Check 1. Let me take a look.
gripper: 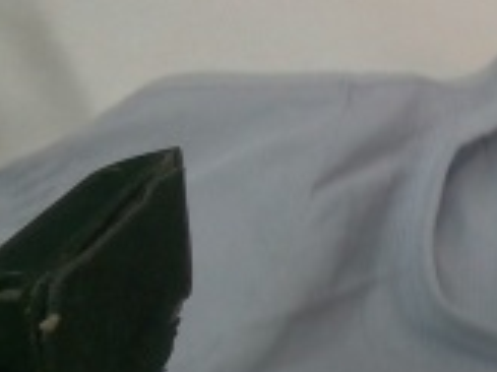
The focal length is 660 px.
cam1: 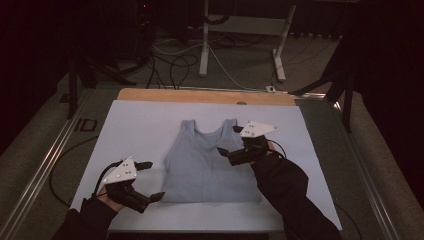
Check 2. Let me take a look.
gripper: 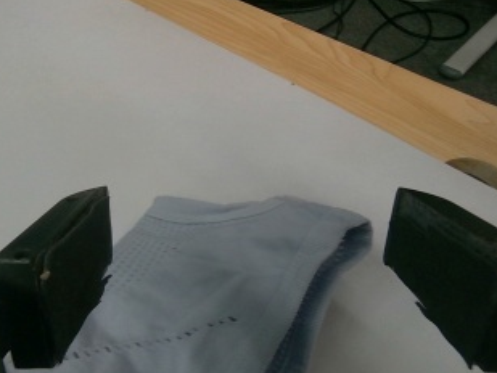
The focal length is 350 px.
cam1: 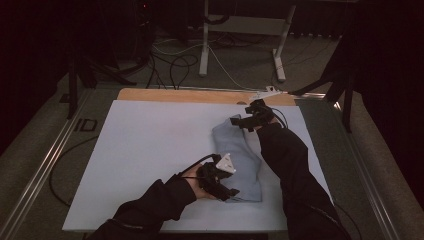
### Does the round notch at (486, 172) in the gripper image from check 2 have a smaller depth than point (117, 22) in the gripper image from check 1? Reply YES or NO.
YES

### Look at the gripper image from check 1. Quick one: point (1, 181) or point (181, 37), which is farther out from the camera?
point (181, 37)

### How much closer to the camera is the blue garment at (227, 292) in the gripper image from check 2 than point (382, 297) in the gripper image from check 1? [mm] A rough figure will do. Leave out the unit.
54

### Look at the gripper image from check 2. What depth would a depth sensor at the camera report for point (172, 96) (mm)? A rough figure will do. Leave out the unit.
300

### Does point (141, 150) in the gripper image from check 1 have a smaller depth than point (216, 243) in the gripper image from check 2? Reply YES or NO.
NO

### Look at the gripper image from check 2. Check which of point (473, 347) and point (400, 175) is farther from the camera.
point (400, 175)

